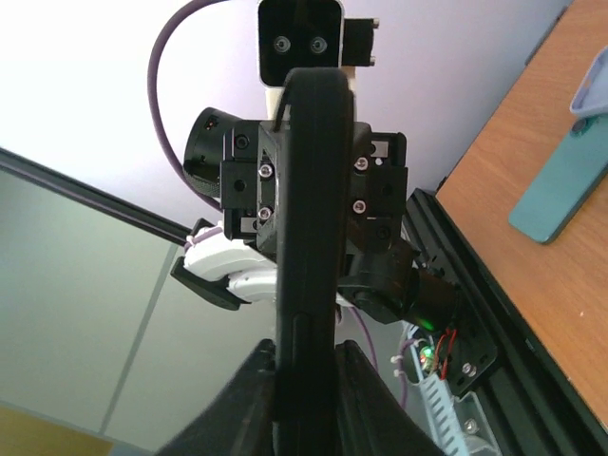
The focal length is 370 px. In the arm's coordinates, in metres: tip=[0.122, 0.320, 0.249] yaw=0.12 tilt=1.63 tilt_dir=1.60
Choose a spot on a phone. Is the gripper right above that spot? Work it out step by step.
Phone: at (577, 166)
Going straight down, the gripper lands: right of the picture
Gap right in the picture ≈ 0.112 m (measured parallel to the ground, though from here the point appears left of the landing spot)
Gap up in the picture ≈ 0.274 m
Picture right, in the arm's axes = (cos(yaw), sin(yaw)) = (cos(0.12), sin(0.12)) = (0.993, 0.120)
Picture up, in the arm's axes = (-sin(yaw), cos(yaw)) = (-0.120, 0.993)
Move = gap right × picture right + gap up × picture up = 0.112 × (0.993, 0.120) + 0.274 × (-0.120, 0.993) = (0.078, 0.286) m
New position = tip + move = (0.122, 0.320) + (0.078, 0.286) = (0.200, 0.606) m
Length of the move = √(0.078² + 0.286²) = 0.296 m
Lined up (within 0.02 m)? 0.296 ≥ 0.02, so no
